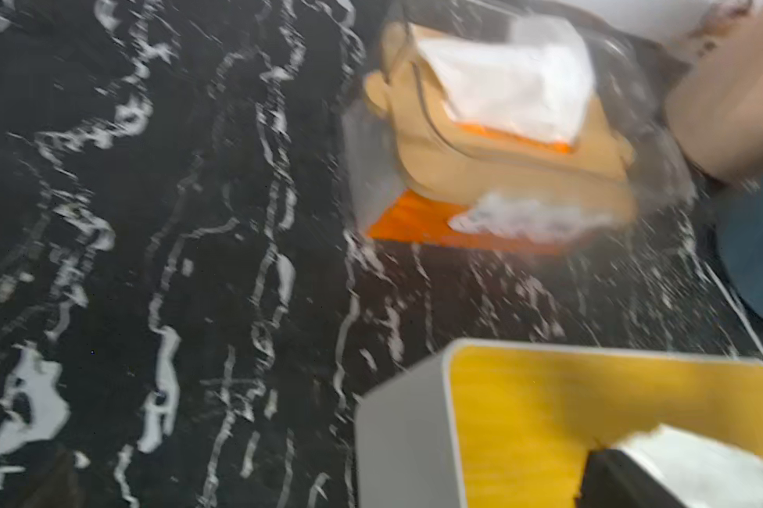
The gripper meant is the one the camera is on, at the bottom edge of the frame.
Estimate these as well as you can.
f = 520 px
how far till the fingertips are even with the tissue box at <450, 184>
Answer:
0.178 metres
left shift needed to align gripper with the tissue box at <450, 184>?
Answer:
no
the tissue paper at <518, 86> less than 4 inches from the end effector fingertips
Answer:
no
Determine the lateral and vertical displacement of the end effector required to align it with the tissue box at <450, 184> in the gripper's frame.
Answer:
right 0.058 metres; down 0.035 metres
